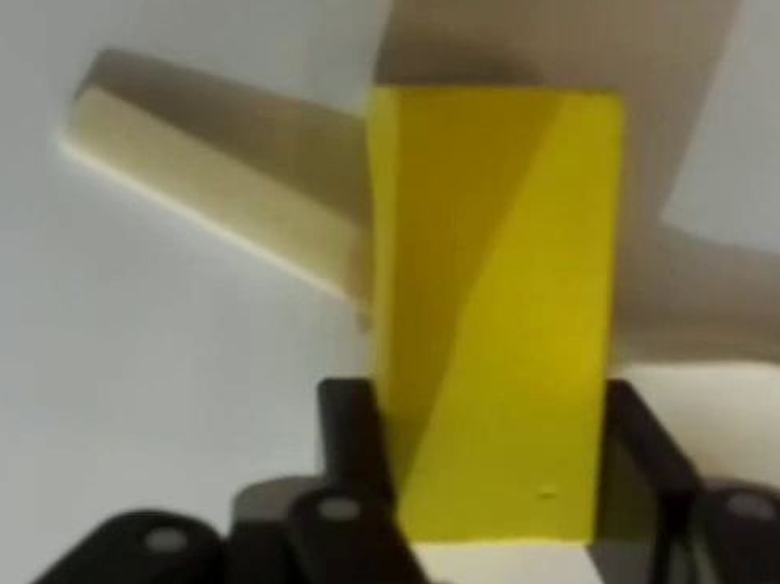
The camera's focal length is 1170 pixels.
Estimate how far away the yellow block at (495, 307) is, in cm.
15.8
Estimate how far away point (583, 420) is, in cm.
16.0
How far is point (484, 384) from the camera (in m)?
0.159
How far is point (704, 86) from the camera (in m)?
0.188
